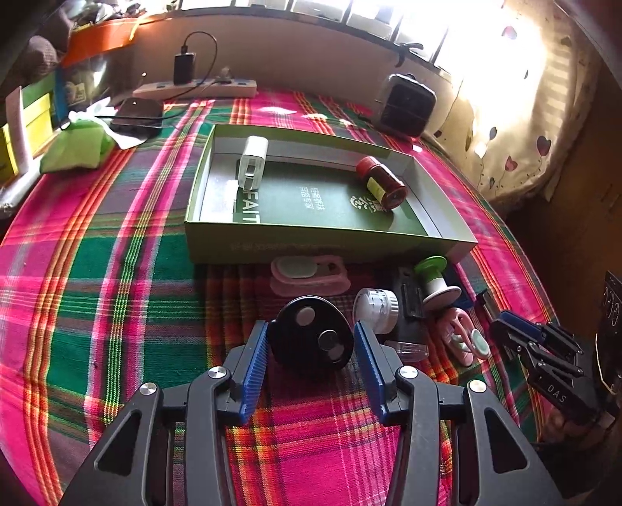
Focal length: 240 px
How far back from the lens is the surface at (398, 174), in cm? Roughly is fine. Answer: 29
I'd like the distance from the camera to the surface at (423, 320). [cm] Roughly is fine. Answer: 14
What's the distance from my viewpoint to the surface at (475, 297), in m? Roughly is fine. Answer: 0.20
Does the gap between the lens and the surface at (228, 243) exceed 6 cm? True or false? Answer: true
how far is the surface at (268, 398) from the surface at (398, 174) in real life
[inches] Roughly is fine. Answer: 12
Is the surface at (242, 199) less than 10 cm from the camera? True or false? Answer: false
